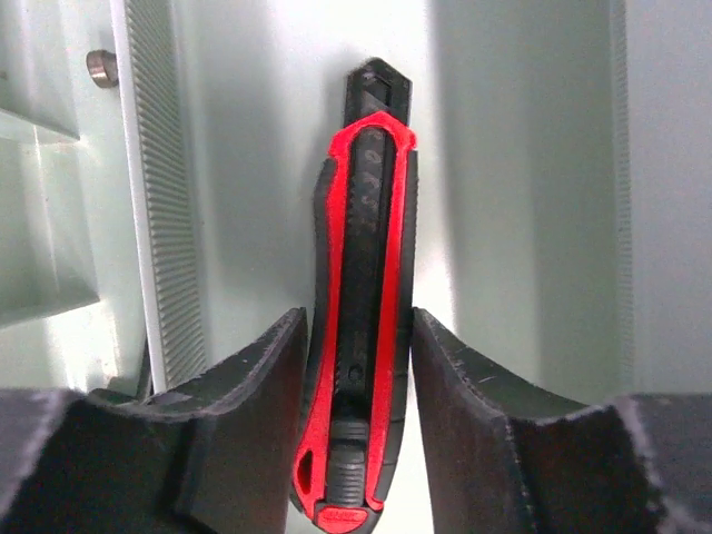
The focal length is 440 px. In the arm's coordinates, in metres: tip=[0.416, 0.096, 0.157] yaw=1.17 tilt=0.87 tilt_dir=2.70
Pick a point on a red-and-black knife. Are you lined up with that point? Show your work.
Red-and-black knife: at (363, 279)
Spot straight below the gripper: (357, 319)
Gap right in the image ≈ 0.002 m
Gap up in the image ≈ 0.014 m
Image right, in the arm's axes = (cos(yaw), sin(yaw)) = (cos(1.17), sin(1.17)) = (0.390, 0.921)
Image up, in the arm's axes = (-sin(yaw), cos(yaw)) = (-0.921, 0.390)
Move = gap right * image right + gap up * image up = 0.002 * (0.390, 0.921) + 0.014 * (-0.921, 0.390) = (-0.012, 0.007) m
Goal = tip + move = (0.416, 0.096) + (-0.012, 0.007) = (0.404, 0.103) m
Distance to move = sqrt((-0.012)^2 + 0.007^2) = 0.014 m
Lined up (within 0.02 m)? 0.014 < 0.02, so yes
